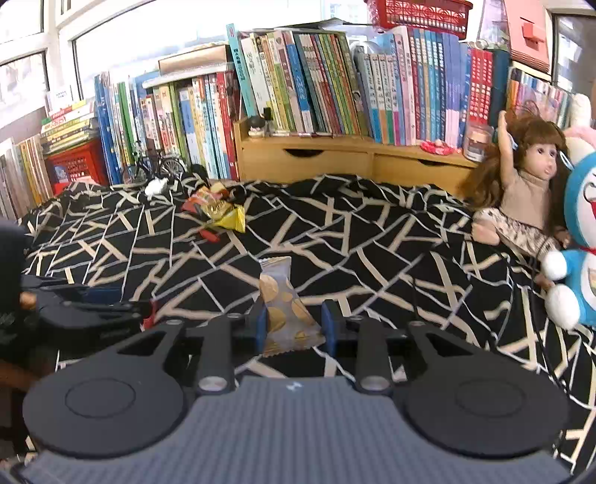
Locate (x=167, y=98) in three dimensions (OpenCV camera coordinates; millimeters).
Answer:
(-269, -294, 496)

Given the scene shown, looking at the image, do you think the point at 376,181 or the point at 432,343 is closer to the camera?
the point at 432,343

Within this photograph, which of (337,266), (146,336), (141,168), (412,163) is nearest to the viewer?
(146,336)

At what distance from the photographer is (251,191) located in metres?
0.519

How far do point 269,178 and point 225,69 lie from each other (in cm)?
23.3

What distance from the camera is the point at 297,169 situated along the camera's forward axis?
515mm

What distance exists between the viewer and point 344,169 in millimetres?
497

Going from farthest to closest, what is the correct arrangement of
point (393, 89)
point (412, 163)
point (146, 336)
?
point (412, 163) > point (393, 89) > point (146, 336)

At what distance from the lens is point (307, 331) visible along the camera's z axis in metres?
0.126

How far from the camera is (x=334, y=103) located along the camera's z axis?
499mm

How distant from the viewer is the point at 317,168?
507 mm

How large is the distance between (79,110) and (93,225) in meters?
0.313

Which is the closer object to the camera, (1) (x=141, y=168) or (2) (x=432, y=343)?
(2) (x=432, y=343)

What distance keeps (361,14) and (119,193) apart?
744 millimetres

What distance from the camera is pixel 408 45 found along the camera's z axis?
1.223 ft

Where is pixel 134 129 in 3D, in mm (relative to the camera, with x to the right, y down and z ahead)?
(-368, -248, 529)

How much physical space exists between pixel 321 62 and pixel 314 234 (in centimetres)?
33.5

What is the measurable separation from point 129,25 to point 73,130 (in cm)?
45.3

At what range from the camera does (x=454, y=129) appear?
45.0cm

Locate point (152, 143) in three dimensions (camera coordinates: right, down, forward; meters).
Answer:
(-0.324, -0.212, 0.553)

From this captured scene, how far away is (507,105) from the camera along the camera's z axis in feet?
1.147

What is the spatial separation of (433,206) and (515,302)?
0.742 feet

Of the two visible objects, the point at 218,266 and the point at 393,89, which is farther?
the point at 393,89
